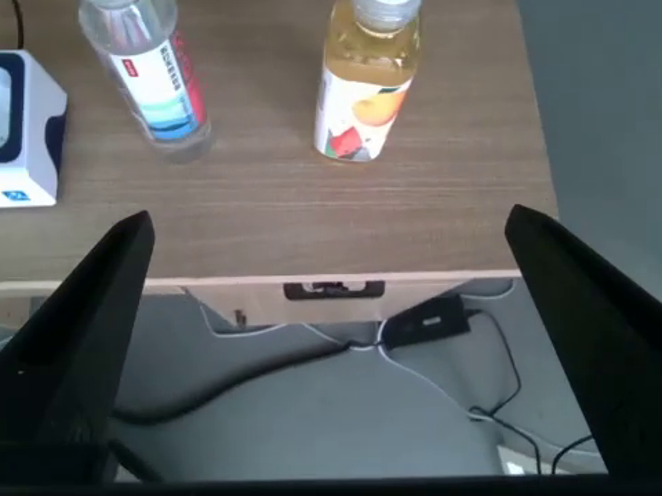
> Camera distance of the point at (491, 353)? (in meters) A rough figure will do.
~1.15 m
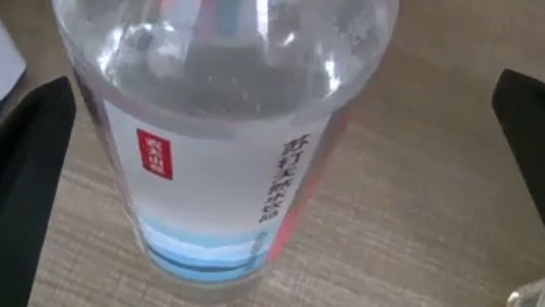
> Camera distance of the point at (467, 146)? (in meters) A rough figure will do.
~0.26 m
